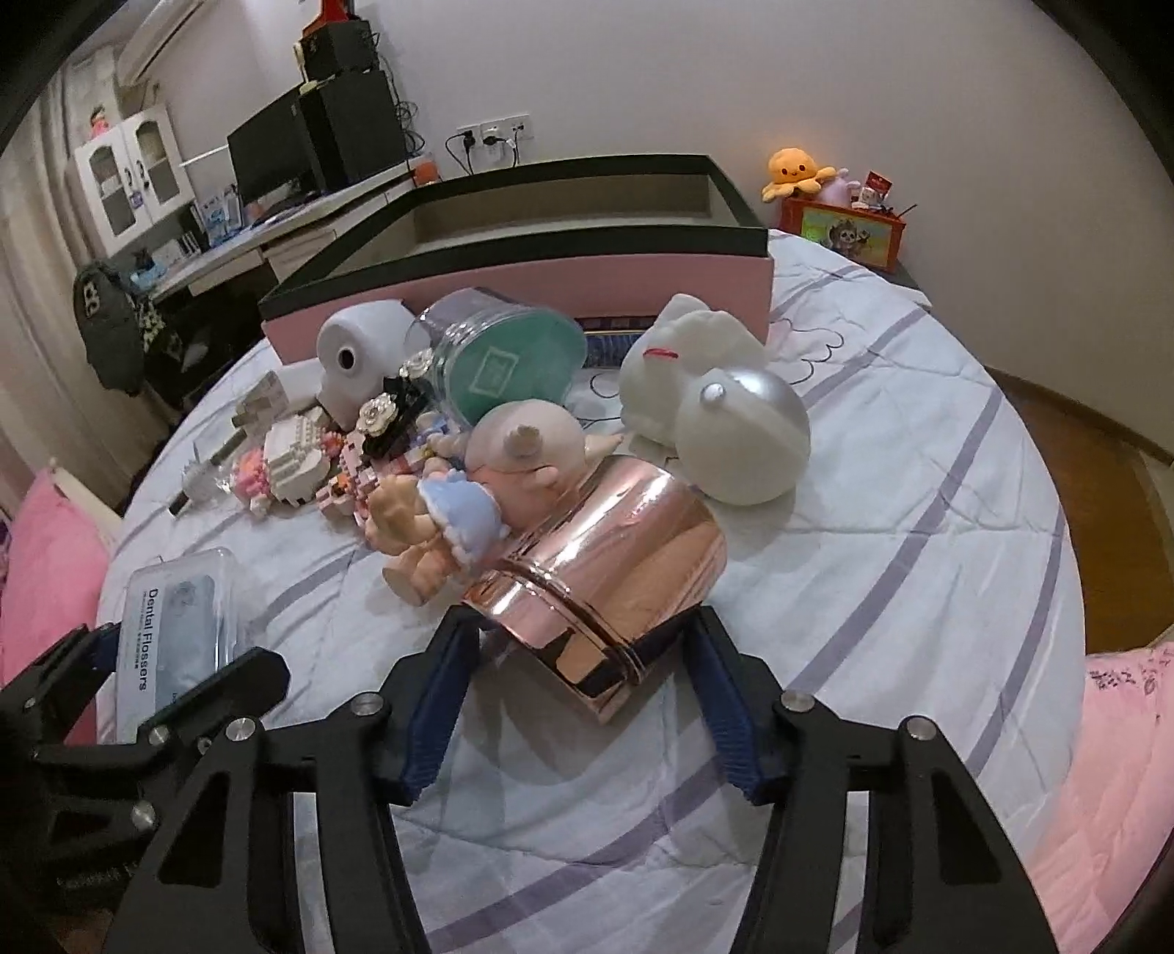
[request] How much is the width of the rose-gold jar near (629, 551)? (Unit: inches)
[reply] 1.4 in
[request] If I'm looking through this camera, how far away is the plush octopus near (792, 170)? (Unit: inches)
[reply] 31.9 in
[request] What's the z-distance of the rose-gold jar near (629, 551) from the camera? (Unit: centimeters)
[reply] 9.7 cm
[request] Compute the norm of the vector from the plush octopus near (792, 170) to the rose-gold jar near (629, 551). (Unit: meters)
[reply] 1.224 m
